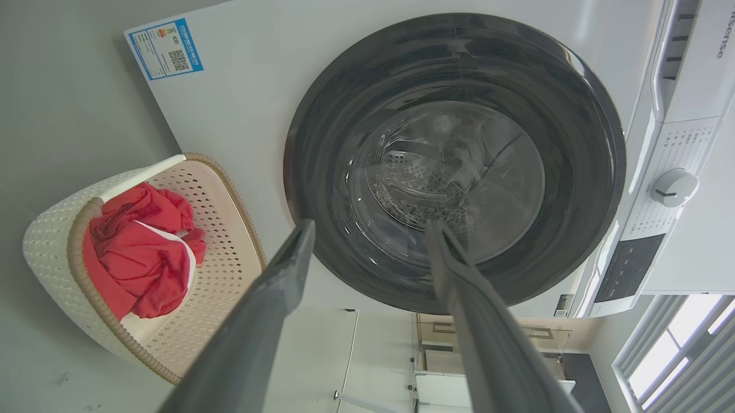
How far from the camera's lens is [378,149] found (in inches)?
17.58

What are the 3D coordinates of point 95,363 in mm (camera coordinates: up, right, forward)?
(-206, -393, 382)

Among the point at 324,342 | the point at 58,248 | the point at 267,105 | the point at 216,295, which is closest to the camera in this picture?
the point at 58,248

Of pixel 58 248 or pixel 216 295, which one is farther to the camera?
pixel 216 295

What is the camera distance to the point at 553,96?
0.33 m

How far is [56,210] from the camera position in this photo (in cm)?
25.8

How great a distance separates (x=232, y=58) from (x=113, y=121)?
214 mm

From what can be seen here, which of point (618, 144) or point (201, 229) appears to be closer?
point (618, 144)

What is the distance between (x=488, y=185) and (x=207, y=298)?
21.10 inches

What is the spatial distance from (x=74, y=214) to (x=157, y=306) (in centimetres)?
18.8

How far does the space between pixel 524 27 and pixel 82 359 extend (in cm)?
70.3

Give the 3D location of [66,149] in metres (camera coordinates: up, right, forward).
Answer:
(0.095, -0.406, 0.356)

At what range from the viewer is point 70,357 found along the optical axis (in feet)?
1.15

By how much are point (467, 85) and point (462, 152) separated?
111 millimetres

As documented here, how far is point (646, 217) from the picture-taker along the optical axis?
42.9 cm

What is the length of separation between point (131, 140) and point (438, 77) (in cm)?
48.5

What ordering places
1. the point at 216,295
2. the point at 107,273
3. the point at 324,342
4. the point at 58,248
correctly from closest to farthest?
the point at 58,248 → the point at 107,273 → the point at 216,295 → the point at 324,342

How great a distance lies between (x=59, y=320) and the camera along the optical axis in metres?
0.35

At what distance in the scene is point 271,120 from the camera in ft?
1.43

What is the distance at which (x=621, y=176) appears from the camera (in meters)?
0.35

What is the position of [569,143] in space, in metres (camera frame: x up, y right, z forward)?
(0.098, 0.253, 0.347)

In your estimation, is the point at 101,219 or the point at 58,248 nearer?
the point at 58,248

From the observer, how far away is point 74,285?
10.93 inches
